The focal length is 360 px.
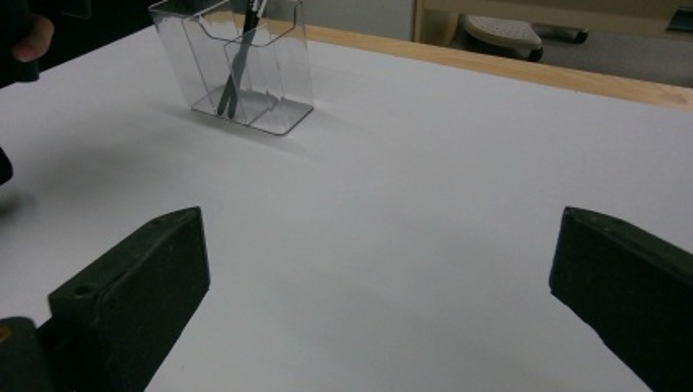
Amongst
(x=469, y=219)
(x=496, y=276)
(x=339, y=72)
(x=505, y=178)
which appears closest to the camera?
(x=496, y=276)

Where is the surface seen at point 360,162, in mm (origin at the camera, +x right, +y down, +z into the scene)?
(12, -28, 300)

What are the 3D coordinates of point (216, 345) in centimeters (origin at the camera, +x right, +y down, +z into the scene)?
(-7.2, 8.3, 19.6)

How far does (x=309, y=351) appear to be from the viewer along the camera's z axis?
0.19m

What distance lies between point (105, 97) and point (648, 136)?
55.0 centimetres

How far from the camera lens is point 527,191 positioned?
266 mm

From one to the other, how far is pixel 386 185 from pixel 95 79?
0.41 m

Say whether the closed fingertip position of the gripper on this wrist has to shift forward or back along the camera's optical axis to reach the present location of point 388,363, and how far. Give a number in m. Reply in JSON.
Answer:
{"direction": "forward", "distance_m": 0.072}

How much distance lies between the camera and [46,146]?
342 millimetres

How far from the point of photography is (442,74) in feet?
1.31

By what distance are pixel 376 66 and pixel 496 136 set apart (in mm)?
177

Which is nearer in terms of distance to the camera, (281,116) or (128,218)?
(128,218)

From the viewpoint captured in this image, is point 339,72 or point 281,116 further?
point 339,72

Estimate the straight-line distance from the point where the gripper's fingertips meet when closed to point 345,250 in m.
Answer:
0.13

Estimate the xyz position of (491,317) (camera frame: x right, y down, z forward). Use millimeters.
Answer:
(82, 69, 199)

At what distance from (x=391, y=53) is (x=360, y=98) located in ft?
0.53

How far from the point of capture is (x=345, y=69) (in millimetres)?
420

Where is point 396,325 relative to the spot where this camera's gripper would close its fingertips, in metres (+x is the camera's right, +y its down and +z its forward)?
(0.019, 0.066, 0.086)

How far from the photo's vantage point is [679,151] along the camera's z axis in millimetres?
290

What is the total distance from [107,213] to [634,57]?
87.02 inches

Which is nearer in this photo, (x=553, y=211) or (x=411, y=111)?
(x=553, y=211)

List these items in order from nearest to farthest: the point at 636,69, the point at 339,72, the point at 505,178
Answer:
the point at 505,178 < the point at 339,72 < the point at 636,69

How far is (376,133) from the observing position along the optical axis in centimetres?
32.9

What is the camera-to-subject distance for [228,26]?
1.114 ft

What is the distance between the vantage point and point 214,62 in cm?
30.6

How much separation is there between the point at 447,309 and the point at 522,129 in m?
0.20

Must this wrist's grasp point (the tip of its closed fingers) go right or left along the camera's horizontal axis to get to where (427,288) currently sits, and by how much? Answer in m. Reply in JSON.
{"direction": "right", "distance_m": 0.040}
